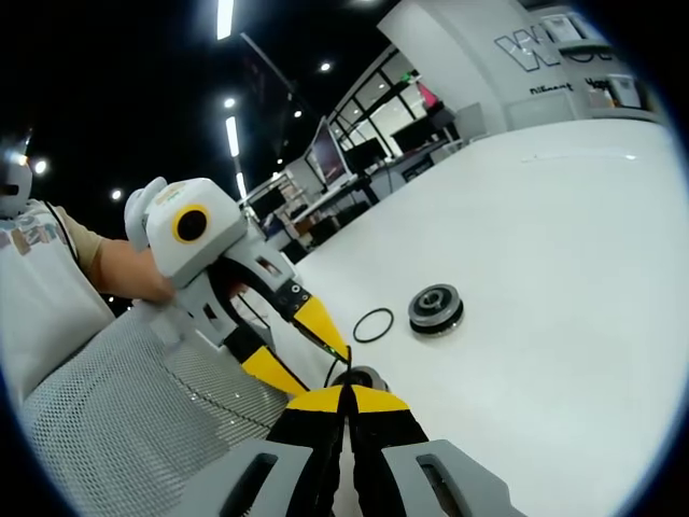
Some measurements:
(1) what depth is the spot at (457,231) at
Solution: about 11 in
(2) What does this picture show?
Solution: It shows two yellow-tipped grippers working with a black band and round metal parts at a white table in an office-like room.
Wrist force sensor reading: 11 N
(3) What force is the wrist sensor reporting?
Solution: The wrist sensor is reporting 11 N.
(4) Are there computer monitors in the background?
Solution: Yes, there are monitors on desks in the background.
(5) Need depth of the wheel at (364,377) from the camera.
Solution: about 5 in
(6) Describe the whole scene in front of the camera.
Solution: A white table holds grooved metal wheel-like parts and a thin black ring, with gripper fingers tipped in yellow reaching in over it. A person sits at the left beside a second gripper. Behind them is a room with desks, screens and a dark ceiling dotted with lights.
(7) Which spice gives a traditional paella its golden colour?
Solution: Saffron
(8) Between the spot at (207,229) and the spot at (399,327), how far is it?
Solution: about 7 in
